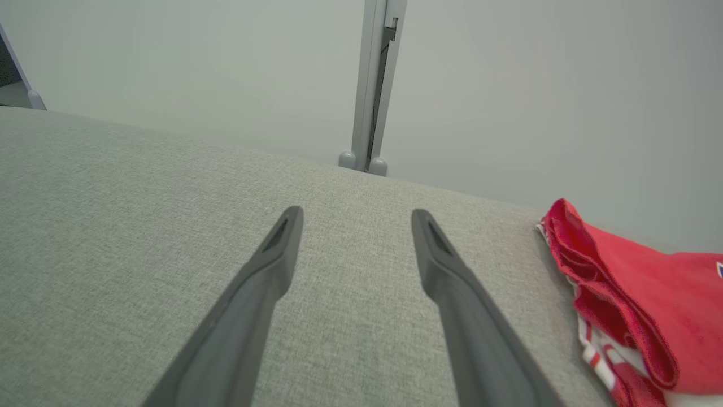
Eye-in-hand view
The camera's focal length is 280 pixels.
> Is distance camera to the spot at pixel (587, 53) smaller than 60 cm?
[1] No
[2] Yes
[2] Yes
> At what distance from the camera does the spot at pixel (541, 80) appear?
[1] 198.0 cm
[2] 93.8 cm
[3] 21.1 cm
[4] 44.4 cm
[4] 44.4 cm
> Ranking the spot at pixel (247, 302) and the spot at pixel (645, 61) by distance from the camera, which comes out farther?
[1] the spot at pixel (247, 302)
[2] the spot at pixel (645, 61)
[2] the spot at pixel (645, 61)
